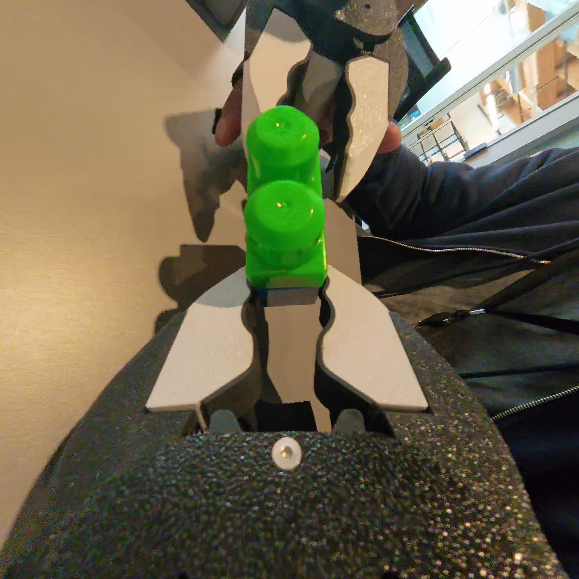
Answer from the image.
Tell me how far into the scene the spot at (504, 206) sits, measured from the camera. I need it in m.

Approx. 0.322 m

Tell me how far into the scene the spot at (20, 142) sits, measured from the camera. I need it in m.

Approx. 0.105 m

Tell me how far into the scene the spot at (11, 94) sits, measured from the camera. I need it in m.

Approx. 0.109 m

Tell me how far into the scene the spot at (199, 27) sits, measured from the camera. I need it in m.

Approx. 0.244 m

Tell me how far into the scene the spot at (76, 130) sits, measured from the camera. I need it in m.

Approx. 0.124 m

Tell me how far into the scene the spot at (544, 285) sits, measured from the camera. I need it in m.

Approx. 0.252 m

